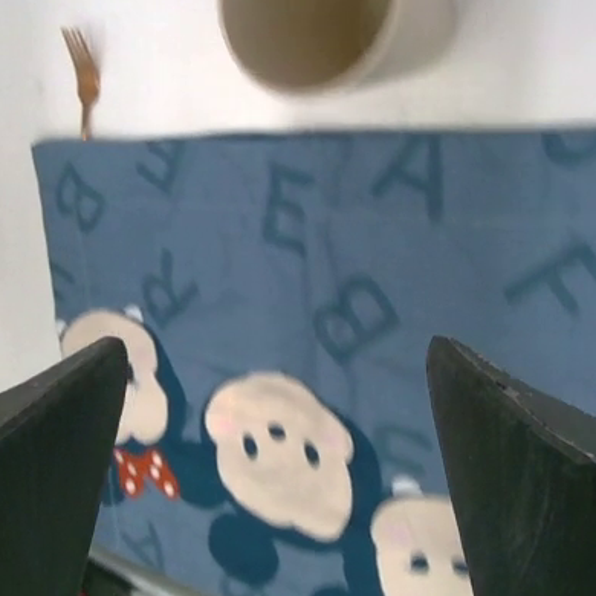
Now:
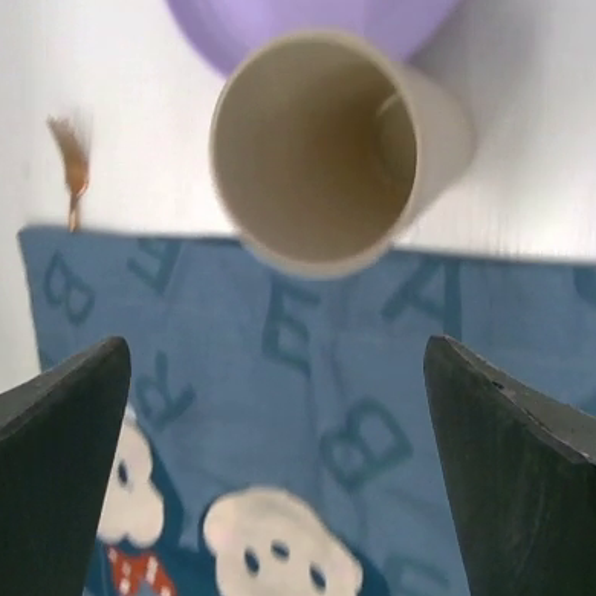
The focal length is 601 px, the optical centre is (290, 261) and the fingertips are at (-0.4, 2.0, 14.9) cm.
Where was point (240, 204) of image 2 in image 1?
[251, 57]
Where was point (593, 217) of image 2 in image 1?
[561, 84]
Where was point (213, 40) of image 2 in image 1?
out of view
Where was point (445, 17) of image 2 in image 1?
out of view
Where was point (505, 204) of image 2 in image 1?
[482, 76]
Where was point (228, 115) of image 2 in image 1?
out of view
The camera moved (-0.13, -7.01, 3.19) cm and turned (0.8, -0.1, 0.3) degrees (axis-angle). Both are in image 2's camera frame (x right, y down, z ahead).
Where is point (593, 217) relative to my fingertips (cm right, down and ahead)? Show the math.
Match in image 1: (561, 84)
Lens distortion: small
Corrected for the turn = (561, 84) rotated by (-0.8, 0.1, -0.3) degrees = (560, 92)
Parallax in y = 92 - 217 = -125 px
Pixels from centre = 92 - 261 = -169 px
Depth = (focal length * move down - pixels from centre * move ahead) / parallax = (601 * (-7.01) - (-169) * 3.19) / (-125) = (-4213.01 - (-539.11)) / (-125) = -3673.9 / (-125) = 29.4 cm
Right of the camera: about 15.0 cm
Down from the camera: about -2.2 cm
From the fingertips = (right, down, depth) - fingertips = (15.0, -2.2, 29.4) - (-0.4, 2.0, 14.9) = (15.4, -4.2, 14.5) cm
Between the fingers? no
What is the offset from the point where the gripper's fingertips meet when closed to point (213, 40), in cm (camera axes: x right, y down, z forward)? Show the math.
Match in image 1: out of view, so can't triangulate
Estimated depth: about 35.3 cm
Right of the camera = (x - centre x) * depth / focal length = (213 - 290) * 35.3 / 601 = -4.5 cm
Down from the camera = (y - centre y) * depth / focal length = (40 - 261) * 35.3 / 601 = -13.0 cm
From the fingertips = (right, down, depth) - fingertips = (-4.5, -13.0, 35.3) - (-0.4, 2.0, 14.9) = (-4.1, -15.0, 20.4) cm
Between the fingers? no
